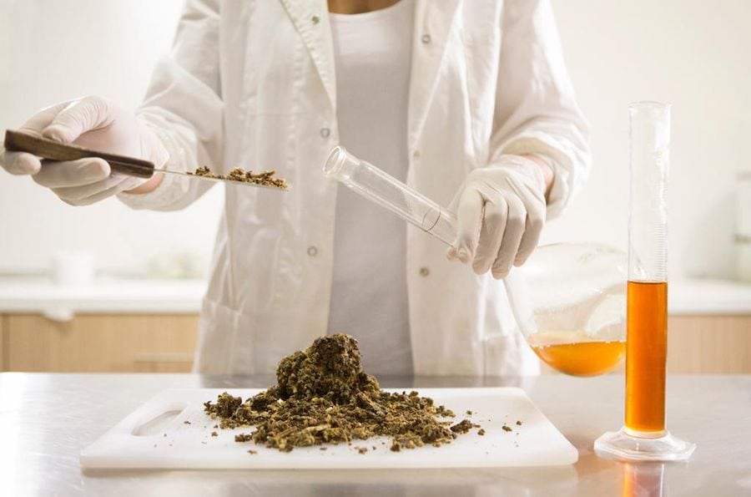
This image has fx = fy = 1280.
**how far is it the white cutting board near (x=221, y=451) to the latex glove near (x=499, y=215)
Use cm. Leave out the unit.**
34.1

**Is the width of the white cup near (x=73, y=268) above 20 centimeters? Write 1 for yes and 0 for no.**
0

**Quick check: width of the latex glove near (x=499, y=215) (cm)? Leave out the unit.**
8.6

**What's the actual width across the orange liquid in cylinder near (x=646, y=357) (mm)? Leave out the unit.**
32

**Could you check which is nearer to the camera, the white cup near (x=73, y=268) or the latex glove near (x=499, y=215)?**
latex glove

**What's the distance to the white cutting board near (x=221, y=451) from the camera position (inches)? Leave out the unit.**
39.8

